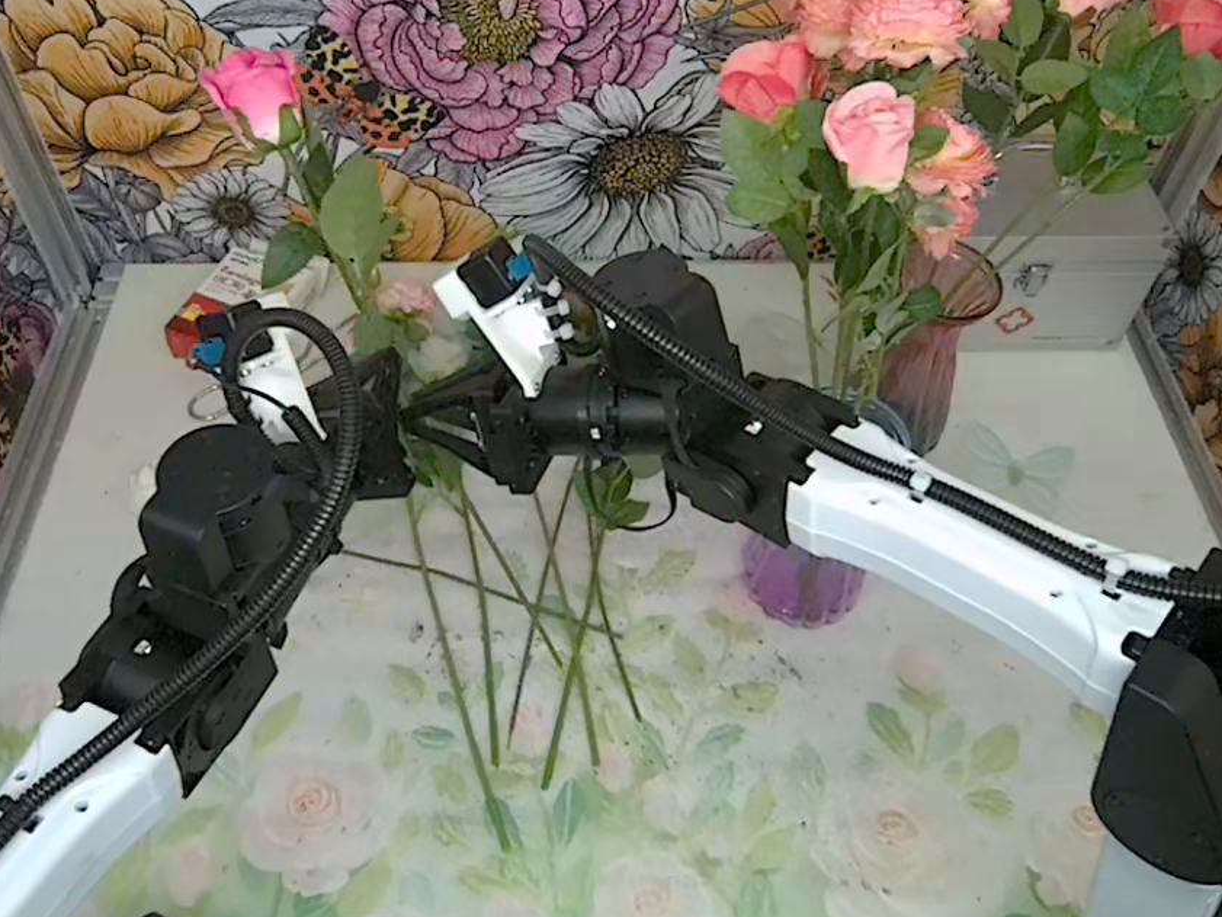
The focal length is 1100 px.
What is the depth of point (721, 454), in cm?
59.4
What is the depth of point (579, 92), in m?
1.10
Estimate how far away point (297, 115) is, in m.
0.65
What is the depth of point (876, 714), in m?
0.91
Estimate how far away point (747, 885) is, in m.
0.83
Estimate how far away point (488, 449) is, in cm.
69.1
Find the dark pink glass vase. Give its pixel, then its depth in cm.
(921, 358), 98.2 cm
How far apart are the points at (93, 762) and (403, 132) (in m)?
0.77
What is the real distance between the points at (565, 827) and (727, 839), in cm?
12.4
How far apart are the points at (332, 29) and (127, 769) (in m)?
0.74
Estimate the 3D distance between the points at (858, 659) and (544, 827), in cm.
30.0
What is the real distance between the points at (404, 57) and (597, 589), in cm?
53.9
